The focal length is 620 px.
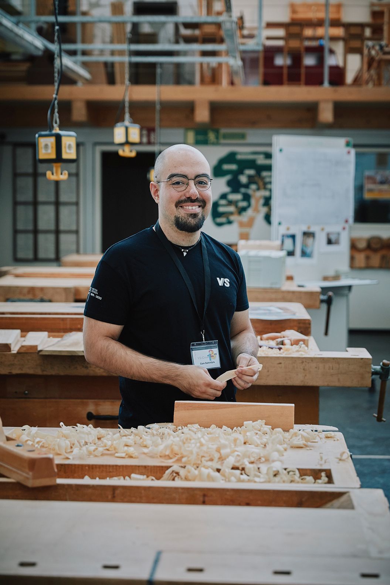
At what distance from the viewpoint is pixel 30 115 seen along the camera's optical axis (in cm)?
870

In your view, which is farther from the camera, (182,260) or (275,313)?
(275,313)

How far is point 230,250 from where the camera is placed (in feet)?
7.59

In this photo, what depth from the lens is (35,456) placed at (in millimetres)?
1278

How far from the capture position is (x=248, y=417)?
1.71 metres

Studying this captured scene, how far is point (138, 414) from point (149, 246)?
57 centimetres

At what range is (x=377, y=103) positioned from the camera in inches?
312

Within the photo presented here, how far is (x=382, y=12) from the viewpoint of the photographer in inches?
384

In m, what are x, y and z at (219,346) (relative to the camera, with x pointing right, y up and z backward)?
(0.09, -0.19, -2.15)

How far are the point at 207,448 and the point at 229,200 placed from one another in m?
7.57

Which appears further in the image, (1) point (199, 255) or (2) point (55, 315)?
(2) point (55, 315)

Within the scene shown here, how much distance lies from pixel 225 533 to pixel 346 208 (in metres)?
5.47

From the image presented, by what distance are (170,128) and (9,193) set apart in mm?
2527

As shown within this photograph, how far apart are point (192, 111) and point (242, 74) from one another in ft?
4.36

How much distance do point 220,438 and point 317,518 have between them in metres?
0.48

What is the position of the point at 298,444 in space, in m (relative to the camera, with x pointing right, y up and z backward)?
(0.26, -0.39, -1.57)

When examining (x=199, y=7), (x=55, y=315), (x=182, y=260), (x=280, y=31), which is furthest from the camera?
(x=280, y=31)

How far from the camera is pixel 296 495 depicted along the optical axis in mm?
1261

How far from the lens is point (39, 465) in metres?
1.26

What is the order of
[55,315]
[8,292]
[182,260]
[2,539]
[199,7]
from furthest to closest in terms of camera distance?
[199,7], [8,292], [55,315], [182,260], [2,539]

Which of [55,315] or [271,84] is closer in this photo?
[55,315]

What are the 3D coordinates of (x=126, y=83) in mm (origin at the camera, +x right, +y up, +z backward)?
(-660, 2016, -5941)

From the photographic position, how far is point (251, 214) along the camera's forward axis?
29.1 ft
